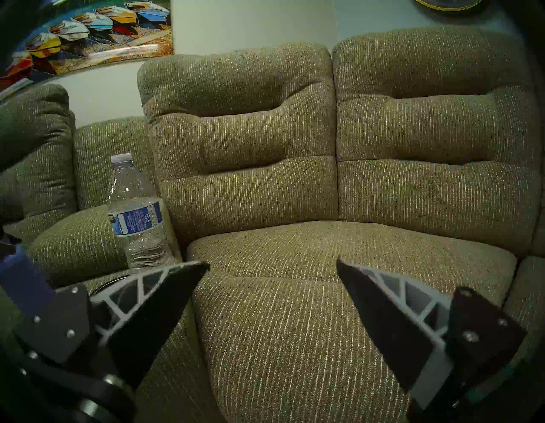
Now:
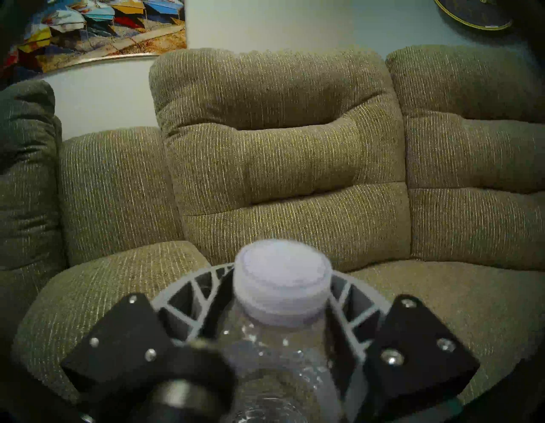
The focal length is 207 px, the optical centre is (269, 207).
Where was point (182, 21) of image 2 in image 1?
[169, 26]
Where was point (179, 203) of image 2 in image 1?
[157, 171]
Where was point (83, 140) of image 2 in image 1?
[91, 128]
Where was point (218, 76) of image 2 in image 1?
[182, 77]
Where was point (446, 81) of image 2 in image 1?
[373, 66]
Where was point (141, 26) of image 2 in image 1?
[135, 33]
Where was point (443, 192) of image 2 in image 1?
[361, 164]
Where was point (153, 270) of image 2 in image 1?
hidden
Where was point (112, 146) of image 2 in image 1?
[111, 131]
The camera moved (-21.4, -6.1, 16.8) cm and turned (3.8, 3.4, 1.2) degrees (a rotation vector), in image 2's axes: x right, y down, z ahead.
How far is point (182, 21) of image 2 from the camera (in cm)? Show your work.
Match in image 1: (169, 26)
Lens distortion: too large to triangulate
Estimated depth: about 74.8 cm
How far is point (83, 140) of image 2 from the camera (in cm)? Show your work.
Match in image 1: (91, 128)
Lens distortion: too large to triangulate
Estimated depth: about 48.0 cm
